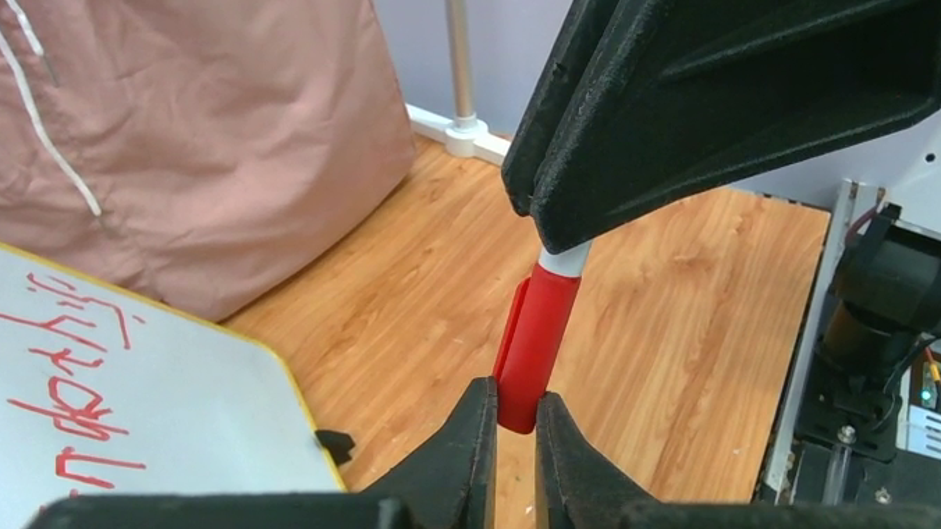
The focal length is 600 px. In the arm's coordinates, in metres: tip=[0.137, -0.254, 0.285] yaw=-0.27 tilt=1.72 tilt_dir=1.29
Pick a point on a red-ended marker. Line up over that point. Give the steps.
Red-ended marker: at (546, 293)
Going straight down, the gripper lands at: (518, 401)
Error right in the picture ≈ 0.006 m
Error up in the picture ≈ 0.003 m
Picture right, in the arm's axes = (cos(yaw), sin(yaw)) = (cos(-0.27), sin(-0.27)) = (0.964, -0.267)
Picture up, in the arm's axes = (-sin(yaw), cos(yaw)) = (0.267, 0.964)
Move = error right × picture right + error up × picture up = 0.006 × (0.964, -0.267) + 0.003 × (0.267, 0.964) = (0.007, 0.001) m
Goal = tip + move = (0.137, -0.254) + (0.007, 0.001) = (0.144, -0.253) m
Length of the move = √(0.007² + 0.001²) = 0.007 m
Lined up to begin with (within 0.02 m)? 0.007 < 0.02, so yes
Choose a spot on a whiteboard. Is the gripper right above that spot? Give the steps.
Whiteboard: at (95, 396)
Going straight down, the gripper lands at: (518, 401)
Error right in the picture ≈ -0.225 m
Error up in the picture ≈ 0.102 m
Picture right, in the arm's axes = (cos(yaw), sin(yaw)) = (cos(-0.27), sin(-0.27)) = (0.964, -0.267)
Picture up, in the arm's axes = (-sin(yaw), cos(yaw)) = (0.267, 0.964)
Move = error right × picture right + error up × picture up = -0.225 × (0.964, -0.267) + 0.102 × (0.267, 0.964) = (-0.190, 0.158) m
Goal = tip + move = (0.137, -0.254) + (-0.190, 0.158) = (-0.053, -0.096) m
Length of the move = √((-0.190)² + 0.158²) = 0.247 m
Lined up (within 0.02 m)? 0.247 ≥ 0.02, so no
